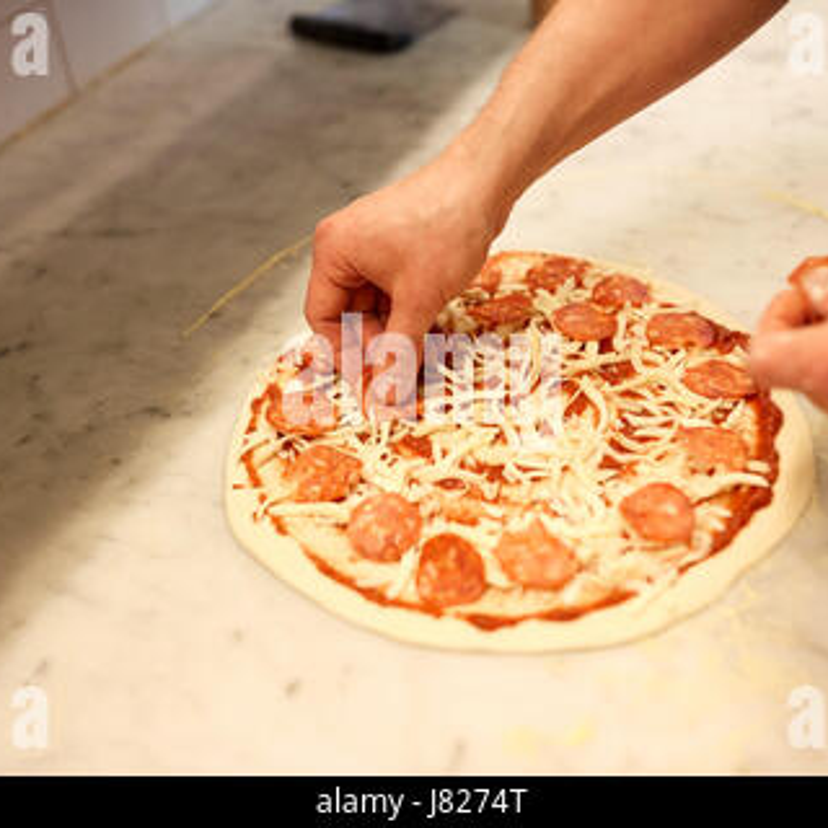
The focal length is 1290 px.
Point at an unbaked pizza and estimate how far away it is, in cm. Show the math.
Location: (523, 464)
Opposite edges: (228, 505), (803, 428)
Apparent span = √((803 - 228)² + (505 - 428)²) = 580 px
True span ≈ 32.9 cm
Distance = focal length × true span / apparent span = 1290 × 32.9 / 580 = 73.2 cm
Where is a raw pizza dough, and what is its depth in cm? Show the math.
Location: (542, 632)
Opposite edges: (278, 575), (806, 503)
Apparent span = √((806 - 278)² + (575 - 503)²) = 533 px
True span ≈ 28.0 cm
Distance = focal length × true span / apparent span = 1290 × 28.0 / 533 = 67.8 cm
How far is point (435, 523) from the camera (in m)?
0.71
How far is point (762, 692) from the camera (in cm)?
64.4
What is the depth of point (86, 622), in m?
0.69
